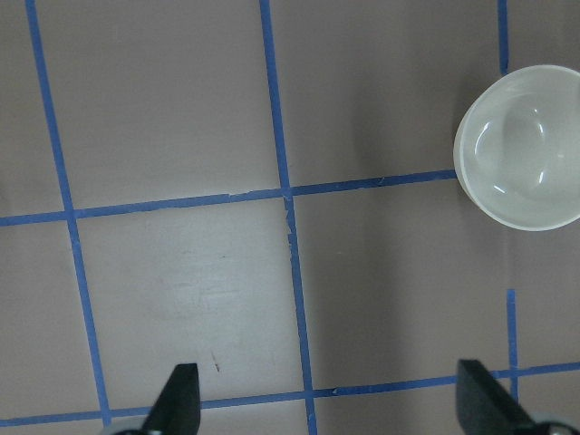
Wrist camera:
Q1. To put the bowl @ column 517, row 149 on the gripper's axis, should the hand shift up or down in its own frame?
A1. Up.

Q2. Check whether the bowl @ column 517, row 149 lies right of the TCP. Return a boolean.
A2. True

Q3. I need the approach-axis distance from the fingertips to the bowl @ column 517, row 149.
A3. About 31.0 centimetres.

